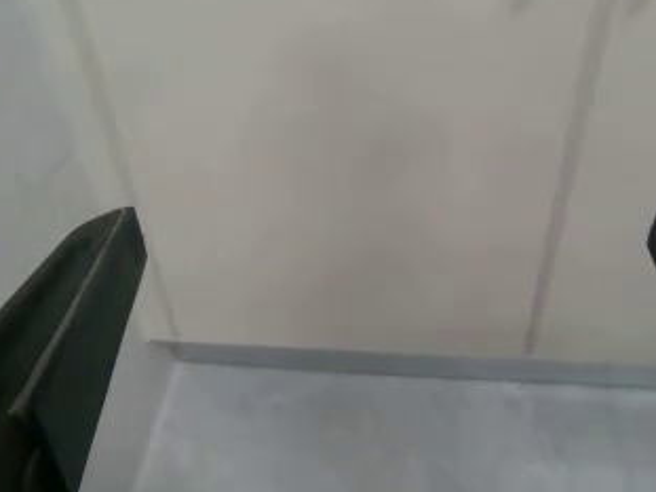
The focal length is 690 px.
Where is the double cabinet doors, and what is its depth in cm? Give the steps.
Pixel: (374, 102)
Endpoints: (112, 111), (568, 111)
Size in pixels = 568 − 112 = 456 px
Physical size ≈ 34.9 cm
Depth = focal length × physical size ÷ size in pixels = 690 × 34.9 ÷ 456 = 52.8 cm
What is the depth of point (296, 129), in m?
0.535
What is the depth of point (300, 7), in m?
0.457
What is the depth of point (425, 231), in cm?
59.6
